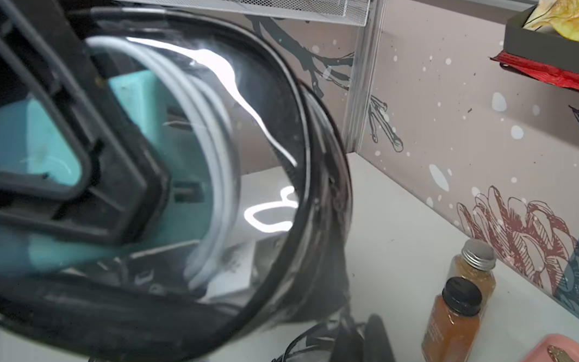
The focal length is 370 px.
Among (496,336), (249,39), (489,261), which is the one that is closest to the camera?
(249,39)

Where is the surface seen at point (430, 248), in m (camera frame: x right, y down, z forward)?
(0.253, 0.111, 0.635)

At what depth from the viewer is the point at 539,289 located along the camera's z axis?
604 millimetres

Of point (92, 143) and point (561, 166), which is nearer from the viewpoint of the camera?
point (92, 143)

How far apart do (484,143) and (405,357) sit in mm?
396

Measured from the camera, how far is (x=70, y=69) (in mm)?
86

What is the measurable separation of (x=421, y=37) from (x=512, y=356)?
566 millimetres

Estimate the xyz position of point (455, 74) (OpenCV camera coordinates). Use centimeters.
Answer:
(33.4, -19.8, 67.1)

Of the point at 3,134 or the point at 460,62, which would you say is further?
the point at 460,62

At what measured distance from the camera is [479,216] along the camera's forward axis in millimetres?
684

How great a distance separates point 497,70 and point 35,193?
0.693 meters

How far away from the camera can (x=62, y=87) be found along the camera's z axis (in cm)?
8.7

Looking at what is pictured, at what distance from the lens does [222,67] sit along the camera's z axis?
0.289 feet

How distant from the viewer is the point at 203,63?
0.297 feet

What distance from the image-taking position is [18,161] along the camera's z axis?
0.100 m

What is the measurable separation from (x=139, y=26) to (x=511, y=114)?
0.663 metres

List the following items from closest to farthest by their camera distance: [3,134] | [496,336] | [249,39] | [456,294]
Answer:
[249,39], [3,134], [456,294], [496,336]

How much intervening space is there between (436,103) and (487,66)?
136mm

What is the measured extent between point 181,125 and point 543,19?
0.506 metres

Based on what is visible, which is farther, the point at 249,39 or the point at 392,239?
the point at 392,239

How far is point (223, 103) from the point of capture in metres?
0.088

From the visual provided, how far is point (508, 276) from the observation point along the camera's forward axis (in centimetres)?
58.5

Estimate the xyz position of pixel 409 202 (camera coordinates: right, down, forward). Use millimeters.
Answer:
(256, 42, 752)
